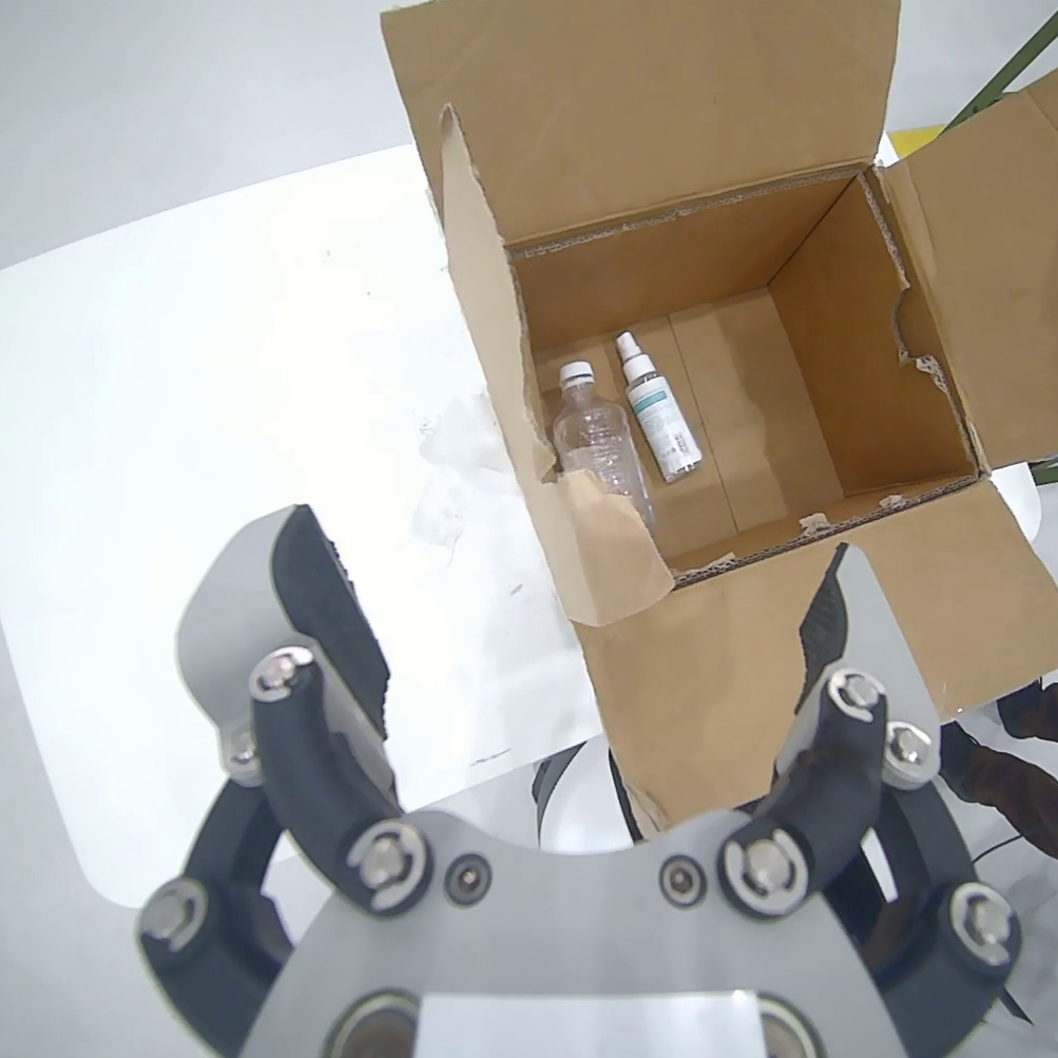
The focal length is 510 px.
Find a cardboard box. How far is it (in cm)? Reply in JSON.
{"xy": [652, 150], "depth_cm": 29.3}
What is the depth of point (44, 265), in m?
0.425
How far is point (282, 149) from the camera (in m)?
1.062
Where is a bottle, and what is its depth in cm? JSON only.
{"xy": [656, 409], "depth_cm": 43.1}
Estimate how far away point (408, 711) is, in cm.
43.3
